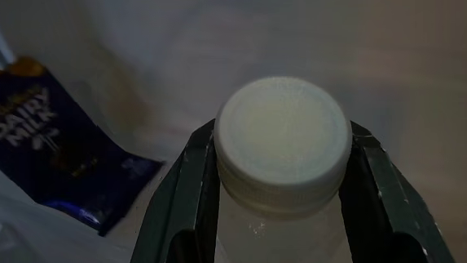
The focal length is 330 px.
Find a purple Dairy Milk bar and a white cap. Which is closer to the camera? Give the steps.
Purple Dairy Milk bar: at (41, 142), depth ≈ 16.1 cm
White cap: at (281, 134), depth ≈ 8.2 cm
Depths: 8.2 < 16.1
Answer: white cap
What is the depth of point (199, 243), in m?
0.068
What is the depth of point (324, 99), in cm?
9.0
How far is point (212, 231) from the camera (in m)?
0.078
